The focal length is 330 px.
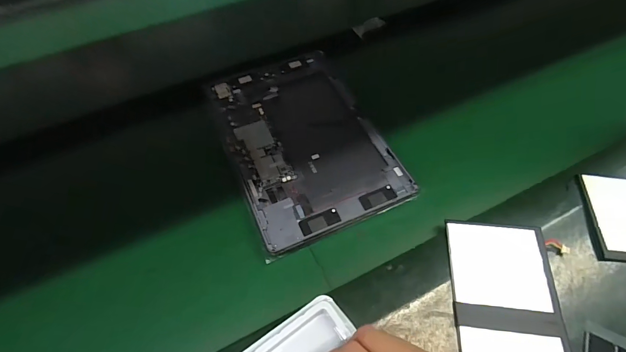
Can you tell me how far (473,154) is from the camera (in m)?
0.393

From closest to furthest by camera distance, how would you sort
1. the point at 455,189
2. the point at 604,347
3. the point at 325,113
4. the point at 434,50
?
the point at 604,347, the point at 455,189, the point at 325,113, the point at 434,50

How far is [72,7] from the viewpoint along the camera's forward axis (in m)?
0.743

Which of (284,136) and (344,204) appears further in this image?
(284,136)

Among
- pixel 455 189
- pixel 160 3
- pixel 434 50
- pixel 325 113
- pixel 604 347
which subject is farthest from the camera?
pixel 160 3

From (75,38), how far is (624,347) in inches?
41.95

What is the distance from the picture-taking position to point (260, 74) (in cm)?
45.1

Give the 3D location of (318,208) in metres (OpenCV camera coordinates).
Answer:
(0.006, 0.033, 0.336)

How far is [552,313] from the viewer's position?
0.939ft

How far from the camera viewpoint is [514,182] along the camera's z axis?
361 mm

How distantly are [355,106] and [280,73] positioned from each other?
118 millimetres

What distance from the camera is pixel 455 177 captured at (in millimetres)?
372

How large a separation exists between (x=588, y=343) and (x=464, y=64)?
56.5 cm

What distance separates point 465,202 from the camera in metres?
0.350

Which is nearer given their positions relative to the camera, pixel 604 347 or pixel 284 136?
pixel 604 347

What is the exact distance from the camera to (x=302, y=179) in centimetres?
35.7

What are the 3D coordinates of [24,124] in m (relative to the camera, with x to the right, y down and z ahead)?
(-0.567, -0.101, 0.651)

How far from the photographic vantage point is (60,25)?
2.478 feet

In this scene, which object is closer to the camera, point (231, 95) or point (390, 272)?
point (390, 272)

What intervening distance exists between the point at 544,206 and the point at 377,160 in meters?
0.175

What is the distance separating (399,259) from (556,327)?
0.138 meters

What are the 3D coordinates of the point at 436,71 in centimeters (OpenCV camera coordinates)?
(26.4, -22.3, 70.6)

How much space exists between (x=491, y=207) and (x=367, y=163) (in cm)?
13.7
